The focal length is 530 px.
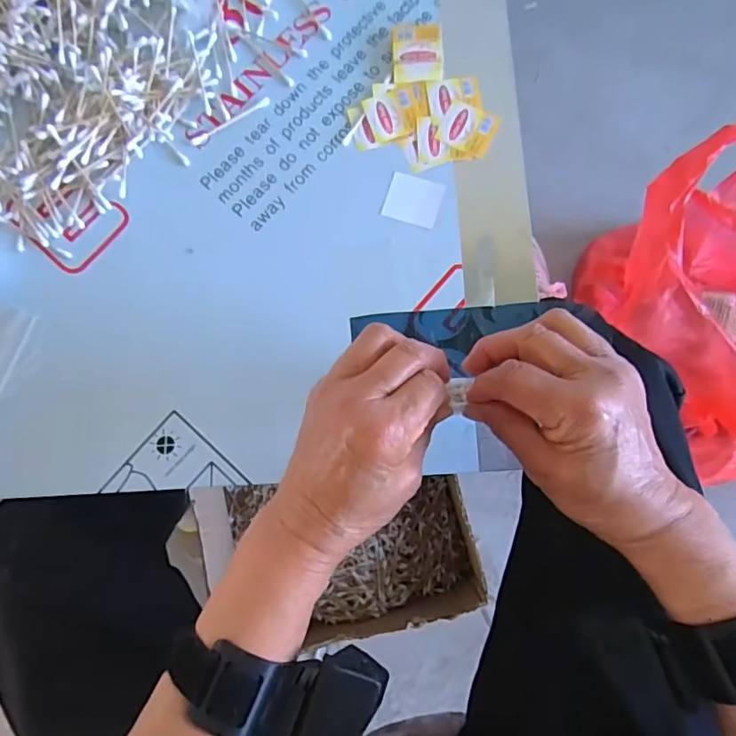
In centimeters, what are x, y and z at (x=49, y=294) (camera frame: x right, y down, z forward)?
(-25.6, -5.9, 42.3)

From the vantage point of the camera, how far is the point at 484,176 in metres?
0.425

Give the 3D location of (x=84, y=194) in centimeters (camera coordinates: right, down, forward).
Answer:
(-23.3, -14.2, 43.1)

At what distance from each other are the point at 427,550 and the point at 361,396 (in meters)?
0.569

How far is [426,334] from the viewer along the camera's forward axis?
0.407 m

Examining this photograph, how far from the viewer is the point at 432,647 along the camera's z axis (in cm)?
80.3

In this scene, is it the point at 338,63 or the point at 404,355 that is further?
the point at 338,63

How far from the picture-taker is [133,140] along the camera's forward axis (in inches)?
16.75

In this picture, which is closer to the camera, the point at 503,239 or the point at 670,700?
the point at 670,700

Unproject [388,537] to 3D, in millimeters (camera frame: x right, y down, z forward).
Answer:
(28, 238, 740)

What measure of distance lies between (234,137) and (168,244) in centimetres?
10.6

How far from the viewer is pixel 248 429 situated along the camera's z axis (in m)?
0.406

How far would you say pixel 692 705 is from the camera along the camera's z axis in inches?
9.80

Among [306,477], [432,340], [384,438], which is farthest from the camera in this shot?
[432,340]

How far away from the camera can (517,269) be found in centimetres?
40.8

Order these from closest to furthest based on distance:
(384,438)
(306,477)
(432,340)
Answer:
(384,438) → (306,477) → (432,340)

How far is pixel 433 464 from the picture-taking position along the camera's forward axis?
0.395 metres

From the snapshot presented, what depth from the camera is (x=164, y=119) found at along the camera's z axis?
1.421 ft

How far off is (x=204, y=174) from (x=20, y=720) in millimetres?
407

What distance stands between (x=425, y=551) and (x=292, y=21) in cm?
65.8

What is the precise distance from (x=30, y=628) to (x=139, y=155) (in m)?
0.358

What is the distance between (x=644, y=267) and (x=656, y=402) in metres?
0.329
